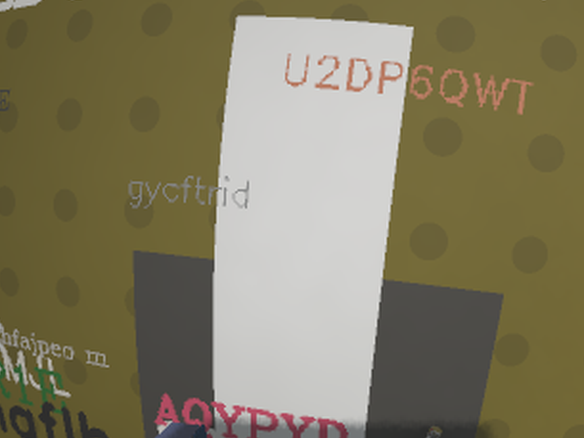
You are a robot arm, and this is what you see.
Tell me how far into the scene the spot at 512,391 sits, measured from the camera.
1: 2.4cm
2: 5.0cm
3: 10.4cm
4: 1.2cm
3
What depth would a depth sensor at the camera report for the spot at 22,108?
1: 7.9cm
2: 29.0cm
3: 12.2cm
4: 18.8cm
3
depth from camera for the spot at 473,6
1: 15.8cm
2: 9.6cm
2
